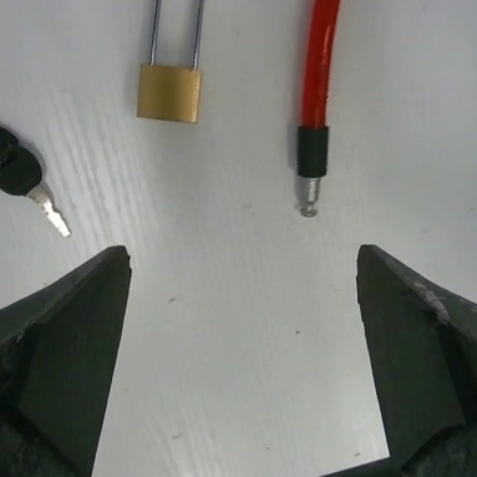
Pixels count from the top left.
Operator: To keep a tool well away from the key seen at <19, 177>, on which side of the small padlock seen at <168, 87> should it wait, left or right in the image?
Robot: right
Operator: If you cropped rows off the top of the photo one at a time, which of the small padlock seen at <168, 87> or the key seen at <19, 177> would disappear first?
Robot: the small padlock
Operator: After the small padlock seen at <168, 87> and the key seen at <19, 177> trade places, the small padlock seen at <168, 87> ends up on which side of where it started in the image, left or right?
Robot: left
